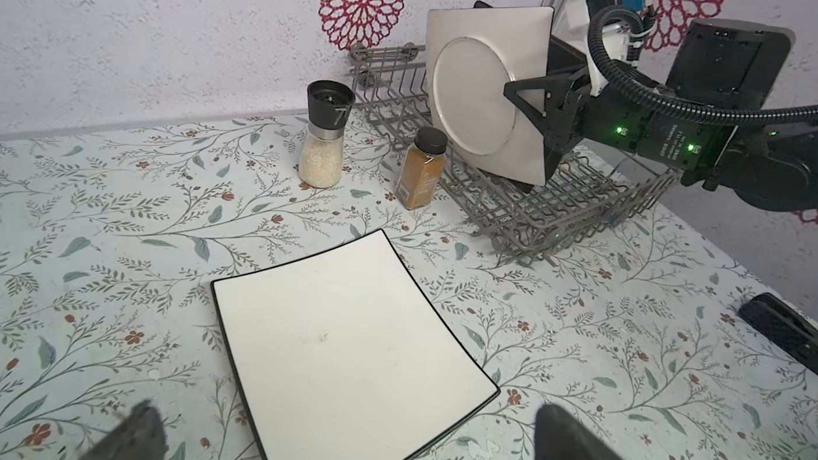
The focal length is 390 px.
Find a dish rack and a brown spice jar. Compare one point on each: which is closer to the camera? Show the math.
Dish rack: pixel (547, 226), depth ~ 45.4 cm
Brown spice jar: pixel (423, 166), depth ~ 51.9 cm
Comparison: 45.4 < 51.9
Closer to the camera: dish rack
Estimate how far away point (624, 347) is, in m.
0.463
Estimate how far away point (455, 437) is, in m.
0.362
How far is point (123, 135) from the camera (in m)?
0.570
